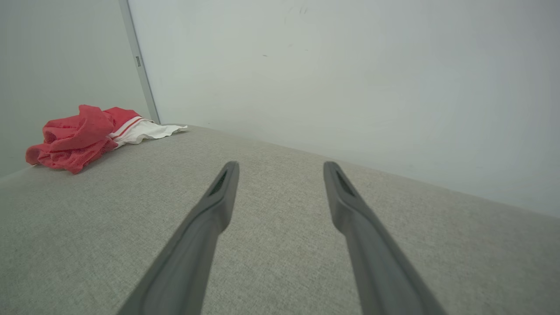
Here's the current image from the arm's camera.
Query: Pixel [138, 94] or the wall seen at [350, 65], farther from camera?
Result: pixel [138, 94]
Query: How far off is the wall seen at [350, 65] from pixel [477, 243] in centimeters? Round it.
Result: 38
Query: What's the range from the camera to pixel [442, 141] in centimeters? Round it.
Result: 41
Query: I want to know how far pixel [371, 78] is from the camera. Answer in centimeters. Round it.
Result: 44
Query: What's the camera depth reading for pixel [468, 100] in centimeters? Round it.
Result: 37
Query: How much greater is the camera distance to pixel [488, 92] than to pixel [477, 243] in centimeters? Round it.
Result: 15
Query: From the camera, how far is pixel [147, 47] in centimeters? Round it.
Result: 80
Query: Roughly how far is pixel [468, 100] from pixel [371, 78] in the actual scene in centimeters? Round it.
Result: 17
